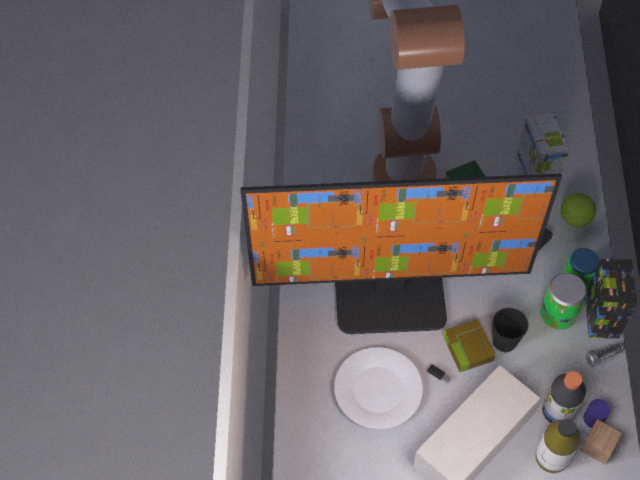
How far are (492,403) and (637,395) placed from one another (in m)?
0.973

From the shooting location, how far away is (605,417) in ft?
6.743

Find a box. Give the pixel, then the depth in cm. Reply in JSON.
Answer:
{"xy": [469, 345], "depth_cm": 215.6}

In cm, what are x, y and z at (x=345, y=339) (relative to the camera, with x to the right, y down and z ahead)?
(5.1, 19.8, 219.5)

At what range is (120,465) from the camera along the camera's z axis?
9.082ft

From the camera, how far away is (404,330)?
2.196 m

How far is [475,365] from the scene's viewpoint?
2153 millimetres

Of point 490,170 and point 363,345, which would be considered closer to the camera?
point 363,345

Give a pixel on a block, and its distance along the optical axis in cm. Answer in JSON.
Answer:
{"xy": [601, 442], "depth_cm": 202.8}

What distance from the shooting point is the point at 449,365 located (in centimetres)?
216.5

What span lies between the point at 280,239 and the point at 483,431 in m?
0.510

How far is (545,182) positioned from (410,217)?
247mm

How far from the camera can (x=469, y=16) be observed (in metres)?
2.631

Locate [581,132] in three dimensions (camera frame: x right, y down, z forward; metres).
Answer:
(0.583, -0.240, 2.454)

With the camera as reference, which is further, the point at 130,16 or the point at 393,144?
the point at 130,16

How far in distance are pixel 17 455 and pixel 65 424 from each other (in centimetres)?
13.9

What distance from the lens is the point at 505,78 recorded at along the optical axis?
253.4 cm

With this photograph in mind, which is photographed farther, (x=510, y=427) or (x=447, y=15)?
(x=510, y=427)

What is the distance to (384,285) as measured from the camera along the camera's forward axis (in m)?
2.220
